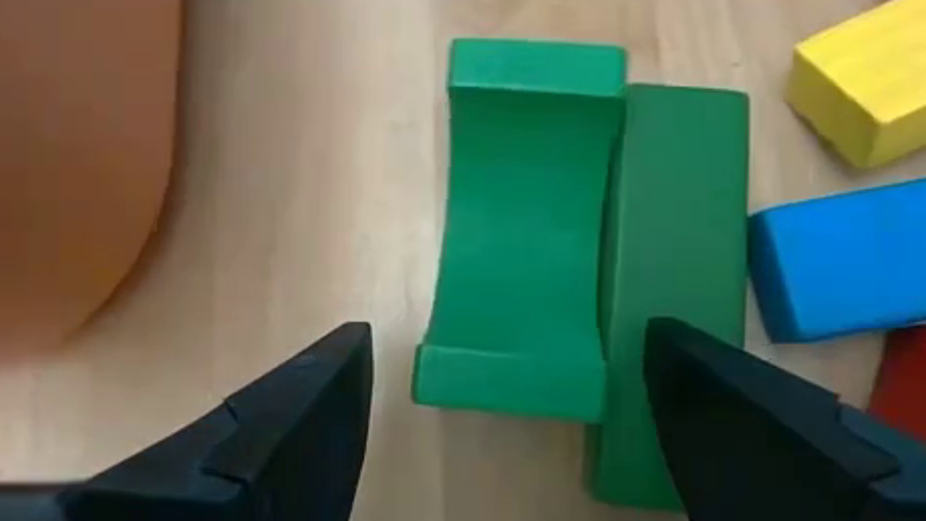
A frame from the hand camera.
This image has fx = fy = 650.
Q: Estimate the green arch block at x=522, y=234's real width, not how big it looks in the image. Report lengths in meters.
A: 0.027 m
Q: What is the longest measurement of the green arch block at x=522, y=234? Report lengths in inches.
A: 2.3 in
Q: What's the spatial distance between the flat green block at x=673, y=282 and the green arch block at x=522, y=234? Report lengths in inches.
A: 1.1 in
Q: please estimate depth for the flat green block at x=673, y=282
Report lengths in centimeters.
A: 11.2 cm
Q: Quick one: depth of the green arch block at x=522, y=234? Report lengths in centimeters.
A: 11.5 cm
